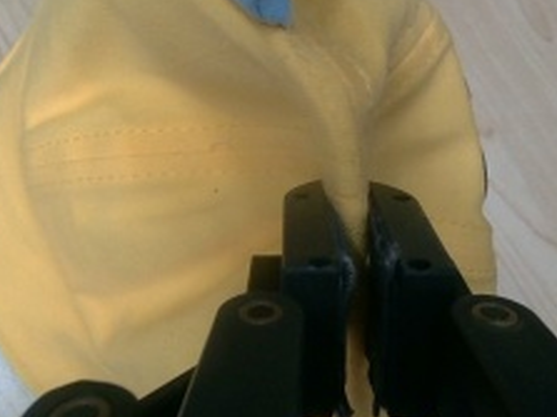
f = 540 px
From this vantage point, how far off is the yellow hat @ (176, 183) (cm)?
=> 13.9
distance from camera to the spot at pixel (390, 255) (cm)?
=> 8.3
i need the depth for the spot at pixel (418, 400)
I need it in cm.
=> 8.1
